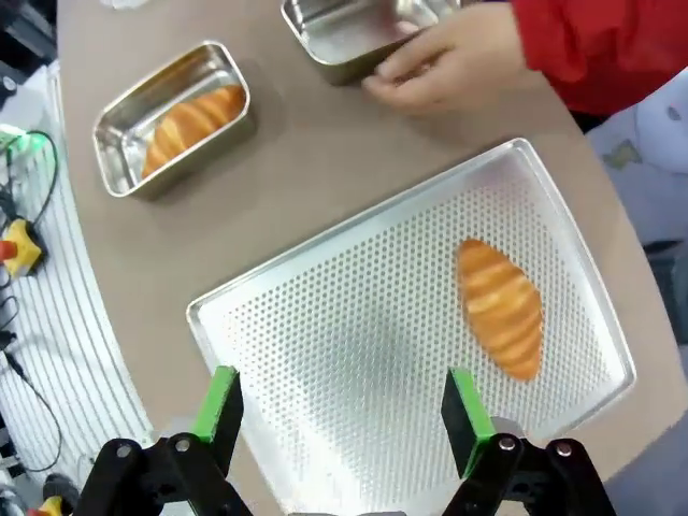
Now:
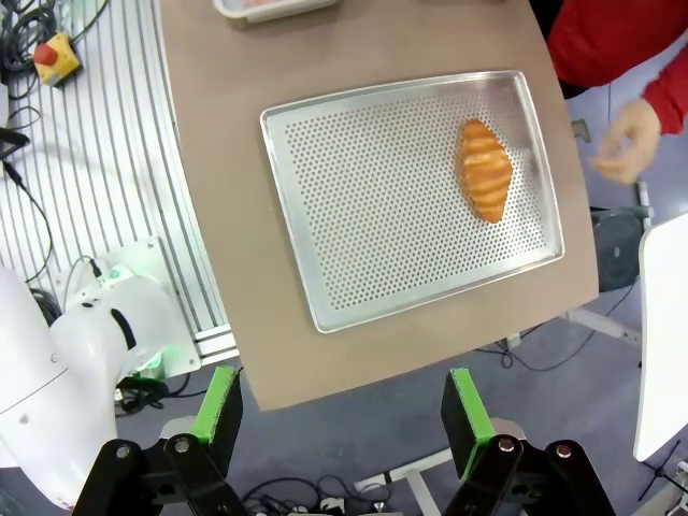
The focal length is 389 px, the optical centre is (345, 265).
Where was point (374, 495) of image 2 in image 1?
out of view
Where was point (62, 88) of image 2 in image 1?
[36, 276]
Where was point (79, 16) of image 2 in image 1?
[36, 194]
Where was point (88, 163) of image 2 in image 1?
[72, 354]
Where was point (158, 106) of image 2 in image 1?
hidden
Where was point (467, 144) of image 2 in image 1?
[466, 282]
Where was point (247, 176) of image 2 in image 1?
[194, 384]
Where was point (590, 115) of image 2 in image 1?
[633, 133]
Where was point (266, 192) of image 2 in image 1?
hidden
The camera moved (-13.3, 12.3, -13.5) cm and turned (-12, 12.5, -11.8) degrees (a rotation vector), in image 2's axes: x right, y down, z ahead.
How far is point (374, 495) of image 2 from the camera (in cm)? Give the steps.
In image 1: out of view, so can't triangulate
Depth ≈ 157.5 cm
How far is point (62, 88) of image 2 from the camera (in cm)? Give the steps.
In image 1: (36, 276)
Lens distortion: too large to triangulate
Depth ≈ 54.3 cm
